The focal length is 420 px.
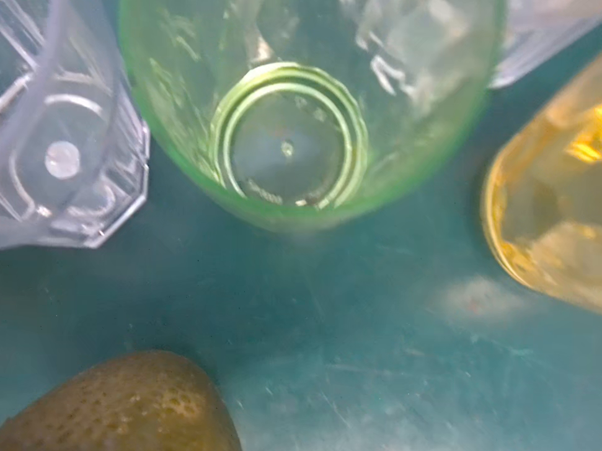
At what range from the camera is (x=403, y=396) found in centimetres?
15.3

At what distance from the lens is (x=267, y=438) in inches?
5.75

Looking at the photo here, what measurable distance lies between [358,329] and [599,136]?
3.38 inches

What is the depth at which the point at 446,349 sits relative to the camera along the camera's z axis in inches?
6.17

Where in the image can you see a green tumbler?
(304, 40)

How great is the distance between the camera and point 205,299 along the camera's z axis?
0.497 feet

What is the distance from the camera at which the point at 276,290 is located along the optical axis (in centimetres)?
15.4

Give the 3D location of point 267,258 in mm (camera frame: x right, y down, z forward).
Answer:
(-13, 12, 156)

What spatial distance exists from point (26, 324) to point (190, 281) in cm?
6.5

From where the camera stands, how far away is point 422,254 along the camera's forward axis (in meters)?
0.16

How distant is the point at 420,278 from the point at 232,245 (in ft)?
0.23

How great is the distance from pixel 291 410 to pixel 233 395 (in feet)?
0.07

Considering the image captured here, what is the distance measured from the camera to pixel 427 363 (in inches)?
6.12

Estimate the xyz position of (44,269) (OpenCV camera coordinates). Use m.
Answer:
(-0.098, 0.016, 0.147)

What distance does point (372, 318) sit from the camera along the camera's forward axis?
15.6 cm

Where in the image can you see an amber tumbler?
(594, 214)
